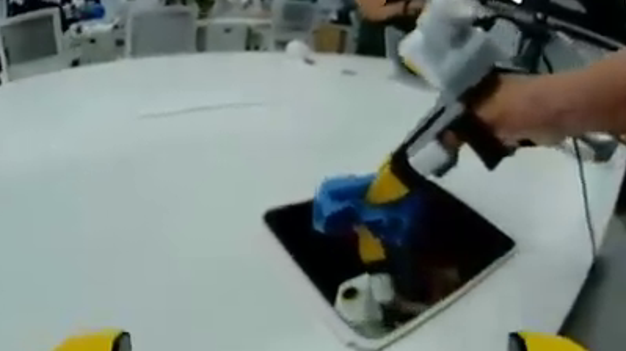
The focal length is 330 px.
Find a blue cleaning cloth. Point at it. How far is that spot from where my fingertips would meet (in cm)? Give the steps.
Where the fingertips would meet: pixel (304, 319), depth ≈ 12.4 cm
Blue cleaning cloth: pixel (342, 209), depth ≈ 30.5 cm
Ahead = object depth − fingertip depth = 30.5 − 12.4 = 18.1 cm
Right of the fingertips ≈ 3.2 cm
Down from the fingertips ≈ -3.3 cm
Distance = √(ahead² + right² + down²) = √(18.1² + 3.2² + (-3.3)²) = 18.7 cm
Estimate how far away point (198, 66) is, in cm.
88.6
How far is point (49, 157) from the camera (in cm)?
35.3
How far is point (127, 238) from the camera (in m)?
0.256
